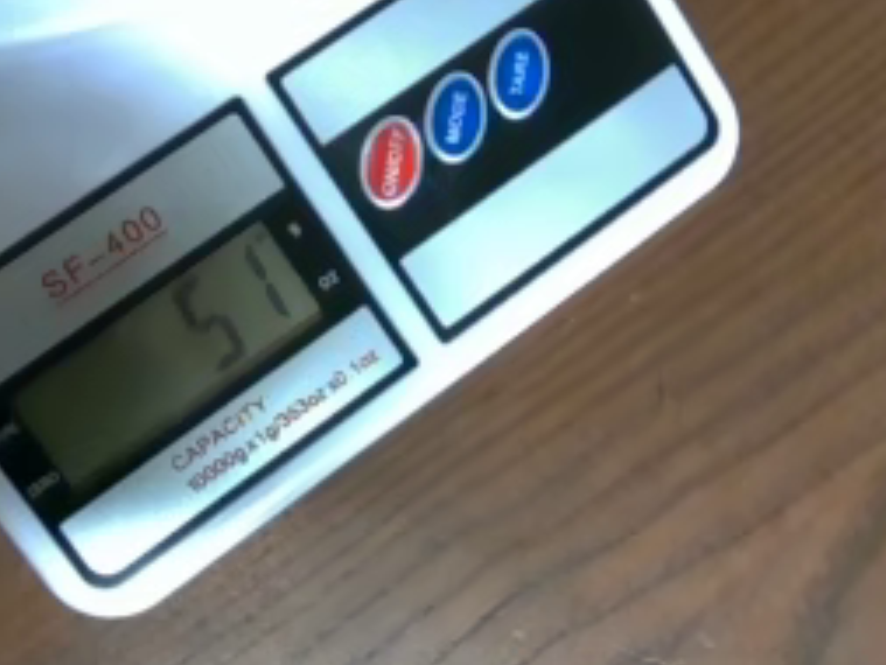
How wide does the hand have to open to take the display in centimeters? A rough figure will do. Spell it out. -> Two centimetres.
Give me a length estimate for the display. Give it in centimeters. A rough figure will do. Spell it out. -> Five centimetres.
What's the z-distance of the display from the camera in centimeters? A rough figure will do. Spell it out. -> Nineteen centimetres.
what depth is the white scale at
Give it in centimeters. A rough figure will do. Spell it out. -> Nineteen centimetres.
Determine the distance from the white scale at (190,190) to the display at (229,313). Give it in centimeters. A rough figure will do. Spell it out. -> Two centimetres.
